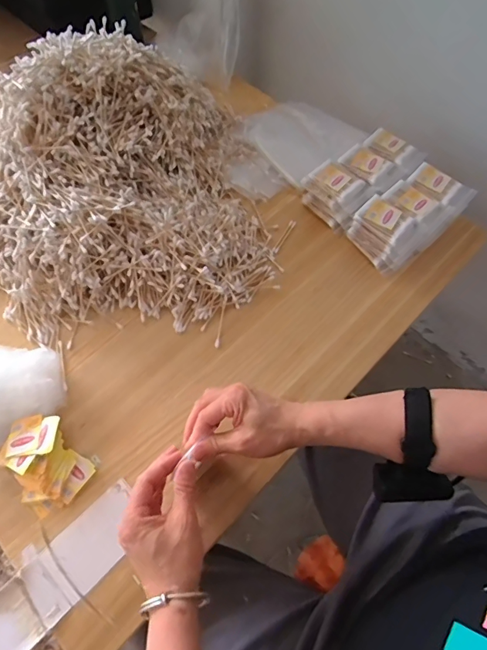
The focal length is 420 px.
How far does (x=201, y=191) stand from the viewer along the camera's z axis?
1.988 ft

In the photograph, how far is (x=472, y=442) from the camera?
353 mm

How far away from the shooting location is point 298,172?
67.4 centimetres

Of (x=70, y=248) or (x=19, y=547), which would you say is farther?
(x=70, y=248)

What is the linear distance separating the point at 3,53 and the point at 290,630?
107.4 cm

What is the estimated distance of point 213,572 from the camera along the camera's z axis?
20.06 inches

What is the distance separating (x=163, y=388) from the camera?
20.92 inches

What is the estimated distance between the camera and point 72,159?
1.855 ft

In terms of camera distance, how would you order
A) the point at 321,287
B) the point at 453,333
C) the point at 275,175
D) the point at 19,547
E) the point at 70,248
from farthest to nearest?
the point at 453,333 → the point at 275,175 → the point at 321,287 → the point at 70,248 → the point at 19,547

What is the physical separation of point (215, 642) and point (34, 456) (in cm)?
25.9

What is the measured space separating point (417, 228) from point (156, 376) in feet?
1.277

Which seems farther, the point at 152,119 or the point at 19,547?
the point at 152,119

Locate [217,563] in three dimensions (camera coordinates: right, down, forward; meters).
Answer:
(-0.030, 0.276, 0.516)

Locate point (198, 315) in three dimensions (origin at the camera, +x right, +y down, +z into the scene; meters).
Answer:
(-0.060, -0.014, 0.559)

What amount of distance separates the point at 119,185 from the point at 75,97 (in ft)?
0.434

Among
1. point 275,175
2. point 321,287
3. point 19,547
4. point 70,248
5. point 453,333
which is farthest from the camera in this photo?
point 453,333

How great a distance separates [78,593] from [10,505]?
0.383 ft

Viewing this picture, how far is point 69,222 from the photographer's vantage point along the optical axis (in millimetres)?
528

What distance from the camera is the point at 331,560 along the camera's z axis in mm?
523

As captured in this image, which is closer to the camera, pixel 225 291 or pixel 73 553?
pixel 73 553

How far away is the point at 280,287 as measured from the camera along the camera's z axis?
0.576m

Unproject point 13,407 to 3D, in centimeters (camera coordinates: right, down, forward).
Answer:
(-25.9, 9.1, 48.4)

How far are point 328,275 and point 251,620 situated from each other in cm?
40.3
